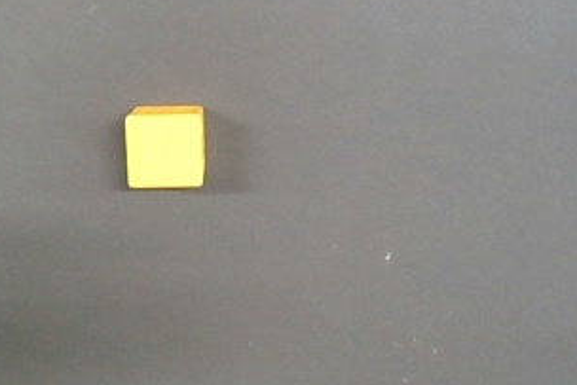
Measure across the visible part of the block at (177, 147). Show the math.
Actual size ≈ 5.6 cm
Edge pixels: (124, 147), (207, 147)
Size in the image = 207 − 124 = 83 px
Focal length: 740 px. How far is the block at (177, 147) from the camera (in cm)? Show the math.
Distance from the camera = focal length × actual size ÷ size in the image = 740 × 5.6 ÷ 83 = 49.9 cm
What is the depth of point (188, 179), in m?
0.500
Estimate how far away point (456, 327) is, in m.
0.573
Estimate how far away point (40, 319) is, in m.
0.572
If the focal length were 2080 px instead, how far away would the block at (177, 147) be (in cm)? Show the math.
Distance from the camera = focal length × actual size ÷ size in the image = 2080 × 5.6 ÷ 83 = 140.3 cm
